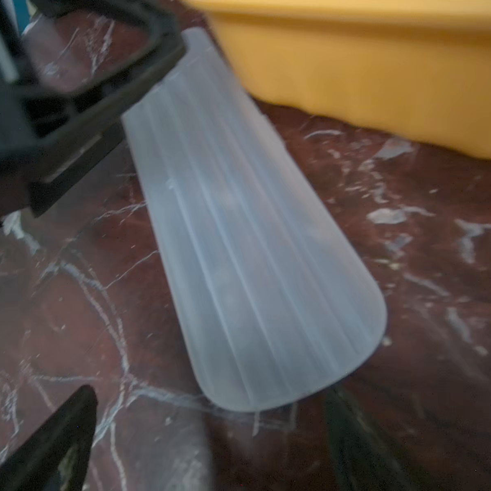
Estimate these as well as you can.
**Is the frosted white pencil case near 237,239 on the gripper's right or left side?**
right

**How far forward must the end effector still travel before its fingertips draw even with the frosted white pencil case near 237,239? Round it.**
0.06 m

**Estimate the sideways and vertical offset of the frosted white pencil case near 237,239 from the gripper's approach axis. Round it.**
0.01 m to the right, 0.03 m up

